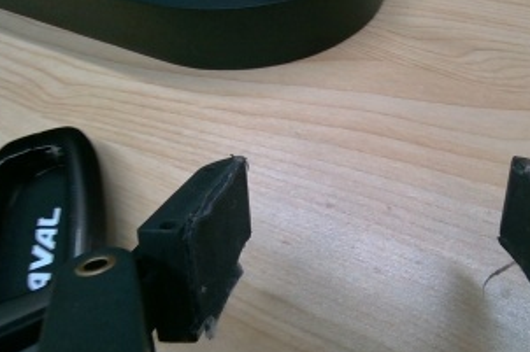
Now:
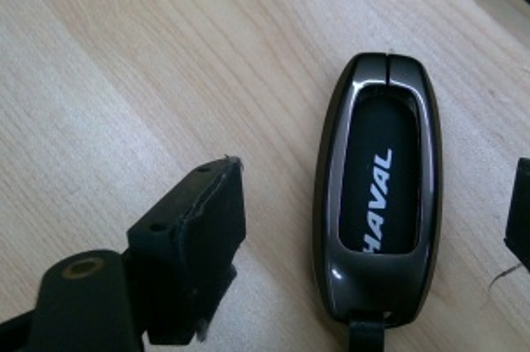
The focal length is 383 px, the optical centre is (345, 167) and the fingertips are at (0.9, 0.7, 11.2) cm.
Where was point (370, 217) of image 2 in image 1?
[31, 278]
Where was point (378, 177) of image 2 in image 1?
[42, 237]
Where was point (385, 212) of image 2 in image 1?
[51, 267]
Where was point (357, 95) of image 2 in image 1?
out of view
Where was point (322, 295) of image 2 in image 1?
out of view
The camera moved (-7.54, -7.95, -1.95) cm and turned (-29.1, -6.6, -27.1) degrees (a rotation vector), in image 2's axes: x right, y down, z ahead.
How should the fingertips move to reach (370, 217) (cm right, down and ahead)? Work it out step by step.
Same point in image 1: (31, 278)
Lens distortion: small
With the camera's turn undone = (31, 278) rotated by (29.1, 6.6, 27.1) degrees = (107, -61)
Shift in y = -61 - 217 = -278 px
Pixels from centre = -61 - 167 = -228 px
Depth = (focal length · move down - pixels from centre · move ahead) / shift = (383 · (-7.95) - (-228) · (-1.95)) / (-278) = (-3044.85 - 444.6) / (-278) = -3489.45 / (-278) = 12.6 cm
Right of the camera = (x - centre x) · depth / focal length = (370 - 345) · 12.6 / 383 = 0.8 cm
Down from the camera = (y - centre y) · depth / focal length = (217 - 167) · 12.6 / 383 = 1.6 cm
From the fingertips = (right, down, depth) - fingertips = (0.8, 1.6, 12.6) - (0.9, 0.7, 11.2) = (-0.1, 0.9, 1.4) cm
If I closed now, would that point be between the fingertips? maybe
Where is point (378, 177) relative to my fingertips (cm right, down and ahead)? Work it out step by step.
Same point in image 1: (42, 237)
Lens distortion: small
With the camera's turn undone = (42, 237) rotated by (29.1, 6.6, 27.1) degrees = (122, -101)
Shift in y = -101 - 177 = -278 px
Pixels from centre = -101 - 167 = -268 px
Depth = (focal length · move down - pixels from centre · move ahead) / shift = (383 · (-7.95) - (-268) · (-1.95)) / (-278) = (-3044.85 - 522.6) / (-278) = -3567.45 / (-278) = 12.8 cm
Right of the camera = (x - centre x) · depth / focal length = (378 - 345) · 12.8 / 383 = 1.1 cm
Down from the camera = (y - centre y) · depth / focal length = (177 - 167) · 12.8 / 383 = 0.3 cm
From the fingertips = (right, down, depth) - fingertips = (1.1, 0.3, 12.8) - (0.9, 0.7, 11.2) = (0.2, -0.4, 1.6) cm
If I closed now, would that point be between the fingertips? no
